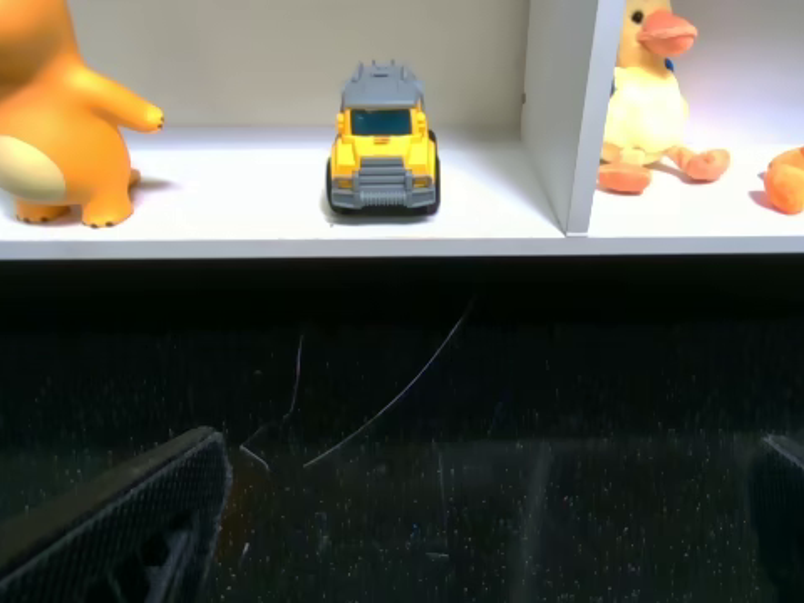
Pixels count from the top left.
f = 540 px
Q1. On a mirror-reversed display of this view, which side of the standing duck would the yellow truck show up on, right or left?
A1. right

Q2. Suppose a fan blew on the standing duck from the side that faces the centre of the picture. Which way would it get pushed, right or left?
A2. right

